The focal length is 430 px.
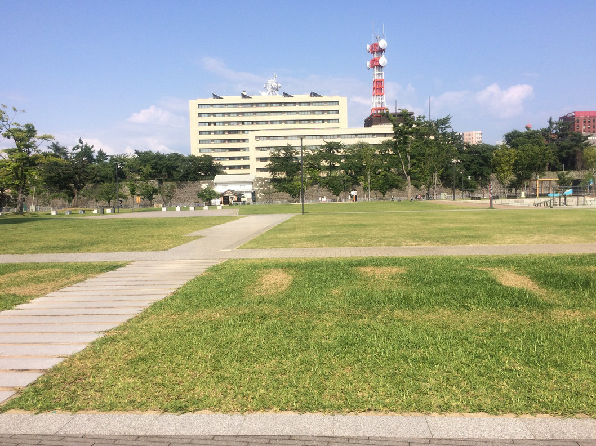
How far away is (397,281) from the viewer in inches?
331

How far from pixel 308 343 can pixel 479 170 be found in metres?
78.4

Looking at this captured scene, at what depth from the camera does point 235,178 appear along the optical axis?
76894 mm

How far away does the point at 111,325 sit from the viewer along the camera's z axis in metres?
6.41

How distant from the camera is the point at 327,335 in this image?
564cm

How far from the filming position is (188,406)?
395cm

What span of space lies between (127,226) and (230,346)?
886 inches

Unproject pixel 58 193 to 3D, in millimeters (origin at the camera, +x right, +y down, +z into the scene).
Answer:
(-38589, -4759, 69535)

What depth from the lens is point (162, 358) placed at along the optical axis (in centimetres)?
505

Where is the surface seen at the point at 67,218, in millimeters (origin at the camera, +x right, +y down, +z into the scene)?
(-19285, -352, 36111)

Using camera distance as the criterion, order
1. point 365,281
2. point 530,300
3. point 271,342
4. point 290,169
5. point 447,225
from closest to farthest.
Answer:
point 271,342 < point 530,300 < point 365,281 < point 447,225 < point 290,169

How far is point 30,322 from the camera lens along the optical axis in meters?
6.63

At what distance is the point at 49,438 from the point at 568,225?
21.3 meters

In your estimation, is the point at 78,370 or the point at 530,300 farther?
the point at 530,300

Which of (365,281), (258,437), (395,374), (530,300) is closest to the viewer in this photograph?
(258,437)

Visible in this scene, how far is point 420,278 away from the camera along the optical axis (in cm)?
850

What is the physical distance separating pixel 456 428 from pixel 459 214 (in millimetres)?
27923

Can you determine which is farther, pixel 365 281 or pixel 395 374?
pixel 365 281

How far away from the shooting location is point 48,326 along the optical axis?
643 cm

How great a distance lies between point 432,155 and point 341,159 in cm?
1537

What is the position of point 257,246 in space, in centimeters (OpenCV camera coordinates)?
(-135, 77, 1432)

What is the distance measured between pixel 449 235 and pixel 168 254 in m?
9.99

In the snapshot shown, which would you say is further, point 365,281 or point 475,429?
point 365,281
